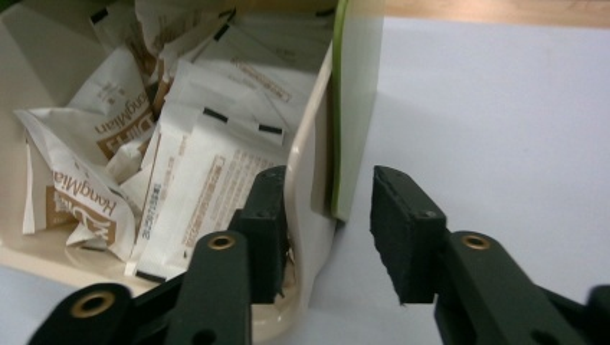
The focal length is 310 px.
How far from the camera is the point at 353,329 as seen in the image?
0.488 feet

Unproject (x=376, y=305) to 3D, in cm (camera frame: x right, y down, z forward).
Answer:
(3.5, 6.6, 15.4)

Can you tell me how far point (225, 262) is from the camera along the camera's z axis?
0.061 m

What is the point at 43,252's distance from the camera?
0.119 m

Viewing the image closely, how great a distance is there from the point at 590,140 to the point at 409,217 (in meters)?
0.200

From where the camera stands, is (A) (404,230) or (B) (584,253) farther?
(B) (584,253)

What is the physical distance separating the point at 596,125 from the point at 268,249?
241mm

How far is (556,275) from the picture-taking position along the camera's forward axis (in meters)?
0.152

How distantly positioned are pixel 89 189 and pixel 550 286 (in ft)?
0.705

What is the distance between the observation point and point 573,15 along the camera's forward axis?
0.999 feet

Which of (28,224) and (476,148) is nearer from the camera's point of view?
(28,224)

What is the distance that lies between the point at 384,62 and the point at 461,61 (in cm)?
6.1

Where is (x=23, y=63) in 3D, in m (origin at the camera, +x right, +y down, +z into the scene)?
(-0.117, -0.045, 0.130)

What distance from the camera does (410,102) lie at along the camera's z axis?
0.232 m

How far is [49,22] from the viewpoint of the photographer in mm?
136

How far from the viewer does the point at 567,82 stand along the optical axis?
0.226 meters

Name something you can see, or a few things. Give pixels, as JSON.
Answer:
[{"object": "cream box", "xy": [305, 194]}]

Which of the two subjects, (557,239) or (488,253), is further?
(557,239)
